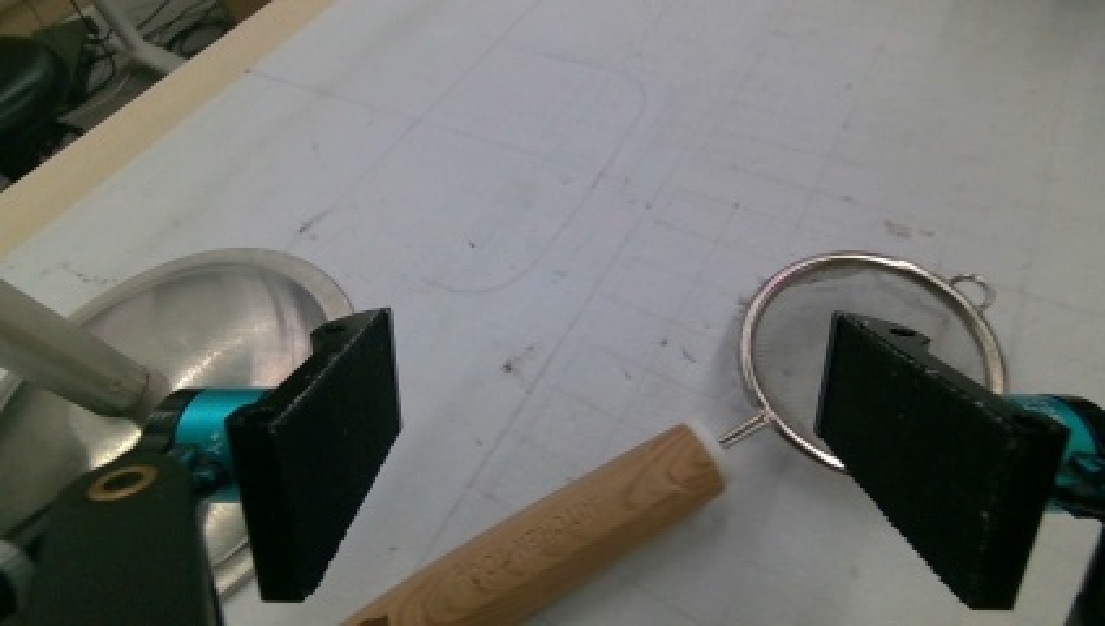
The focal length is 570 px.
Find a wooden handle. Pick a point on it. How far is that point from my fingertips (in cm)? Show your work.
Where the fingertips would meet: pixel (601, 350), depth ≈ 11.4 cm
Wooden handle: pixel (530, 559), depth ≈ 14.0 cm
Forward = object depth - fingertip depth = 14.0 - 11.4 = 2.6 cm
Right of the fingertips ≈ -1.5 cm
Down from the fingertips ≈ 5.4 cm
Total distance = sqrt(forward^2 + right^2 + down^2) = sqrt(2.6^2 + (-1.5)^2 + 5.4^2) = 6.2 cm
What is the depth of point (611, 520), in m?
0.142
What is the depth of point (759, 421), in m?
0.170
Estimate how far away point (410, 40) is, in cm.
32.5
